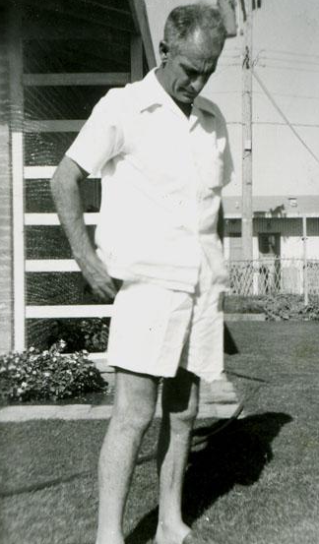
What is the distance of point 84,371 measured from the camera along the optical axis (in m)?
5.28

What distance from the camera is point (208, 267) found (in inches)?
92.1

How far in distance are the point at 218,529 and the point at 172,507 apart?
0.93ft

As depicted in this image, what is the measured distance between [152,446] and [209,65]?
2.26 metres

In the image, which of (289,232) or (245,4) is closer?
(245,4)

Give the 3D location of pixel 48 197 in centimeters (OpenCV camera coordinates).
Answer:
(-111, -75, 698)

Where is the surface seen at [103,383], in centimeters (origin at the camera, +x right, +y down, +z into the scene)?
(-44, 88, 553)

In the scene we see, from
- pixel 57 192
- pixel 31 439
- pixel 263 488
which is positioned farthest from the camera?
pixel 31 439

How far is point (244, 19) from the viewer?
57.3ft

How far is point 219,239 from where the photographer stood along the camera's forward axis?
8.28 feet

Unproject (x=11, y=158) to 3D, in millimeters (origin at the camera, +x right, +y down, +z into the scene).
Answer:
(-1306, -998, 6158)

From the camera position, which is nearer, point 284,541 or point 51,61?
point 284,541

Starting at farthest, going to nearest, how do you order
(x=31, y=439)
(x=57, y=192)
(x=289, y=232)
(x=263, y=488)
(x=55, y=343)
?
(x=289, y=232), (x=55, y=343), (x=31, y=439), (x=263, y=488), (x=57, y=192)

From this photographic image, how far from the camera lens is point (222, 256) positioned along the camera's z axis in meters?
2.47

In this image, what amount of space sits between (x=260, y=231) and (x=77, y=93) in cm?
1598

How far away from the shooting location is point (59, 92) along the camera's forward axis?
738 centimetres

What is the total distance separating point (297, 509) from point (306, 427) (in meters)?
1.37

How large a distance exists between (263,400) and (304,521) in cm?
238

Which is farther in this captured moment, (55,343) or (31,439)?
(55,343)

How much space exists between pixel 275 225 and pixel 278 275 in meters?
4.84

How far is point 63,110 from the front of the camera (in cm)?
782

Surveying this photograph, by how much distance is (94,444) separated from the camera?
3833mm

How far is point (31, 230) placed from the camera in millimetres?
6397
